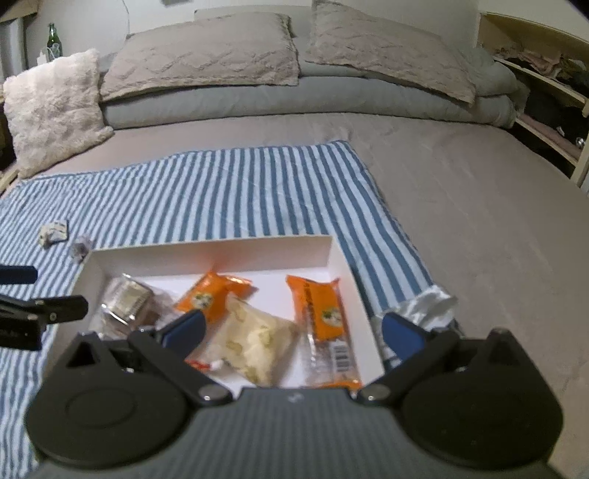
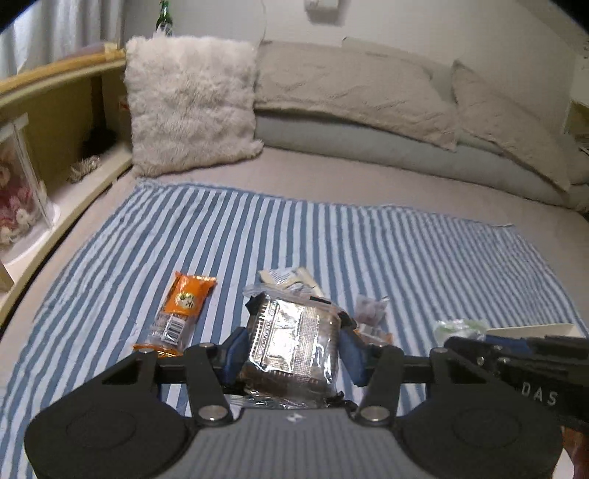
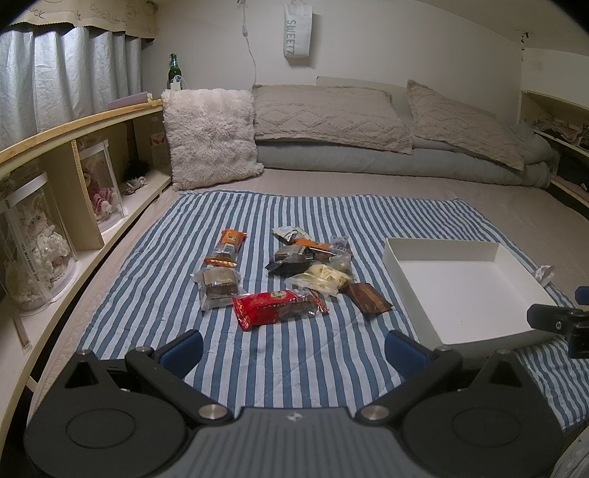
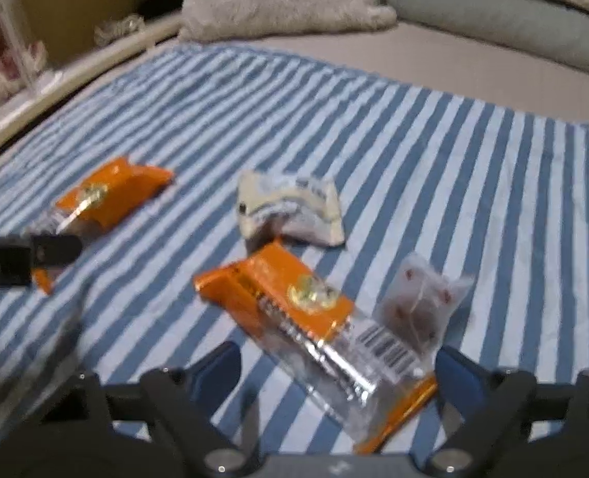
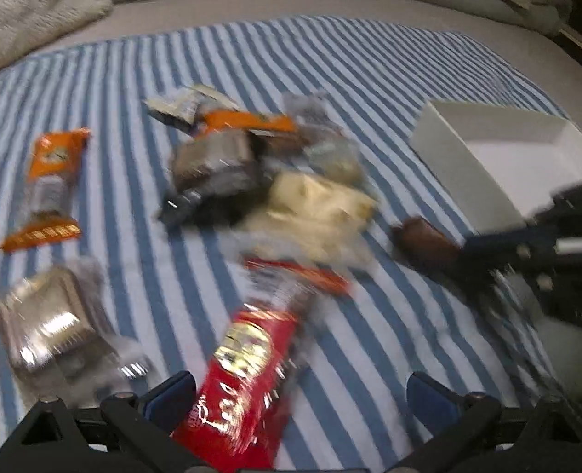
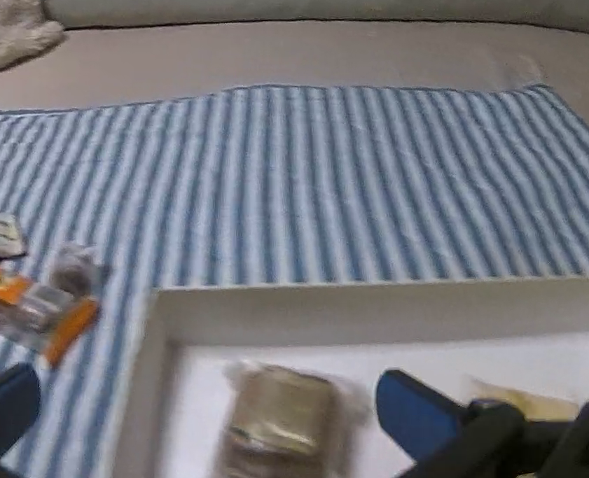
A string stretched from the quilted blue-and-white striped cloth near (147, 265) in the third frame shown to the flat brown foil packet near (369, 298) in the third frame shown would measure 16.0 in.
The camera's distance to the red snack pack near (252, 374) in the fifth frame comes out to 5.6 in.
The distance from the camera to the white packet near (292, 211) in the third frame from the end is 9.5 in.
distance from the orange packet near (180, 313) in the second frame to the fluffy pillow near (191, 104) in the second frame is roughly 19.5 in
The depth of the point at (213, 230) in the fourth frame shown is 10.1 in.
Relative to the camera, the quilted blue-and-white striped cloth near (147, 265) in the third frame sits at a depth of 18.6 in.
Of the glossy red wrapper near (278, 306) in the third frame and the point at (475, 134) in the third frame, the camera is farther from the point at (475, 134) in the third frame.
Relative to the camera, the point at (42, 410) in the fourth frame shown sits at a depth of 2.7 in.
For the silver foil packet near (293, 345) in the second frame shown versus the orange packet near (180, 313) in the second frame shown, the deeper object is the orange packet.
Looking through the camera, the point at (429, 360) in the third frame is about 3.7 in away.
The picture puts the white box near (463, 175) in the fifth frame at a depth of 10.0 in.
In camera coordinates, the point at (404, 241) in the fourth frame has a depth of 9.2 in.
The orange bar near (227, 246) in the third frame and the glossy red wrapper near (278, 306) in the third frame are 7.6 in apart.
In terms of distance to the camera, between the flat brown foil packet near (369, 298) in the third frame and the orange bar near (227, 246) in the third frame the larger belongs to the orange bar.
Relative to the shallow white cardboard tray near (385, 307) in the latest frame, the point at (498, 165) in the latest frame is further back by 6.8 in.
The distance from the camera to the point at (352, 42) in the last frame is 30.3 in.
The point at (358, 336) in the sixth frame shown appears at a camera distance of 12.9 in.
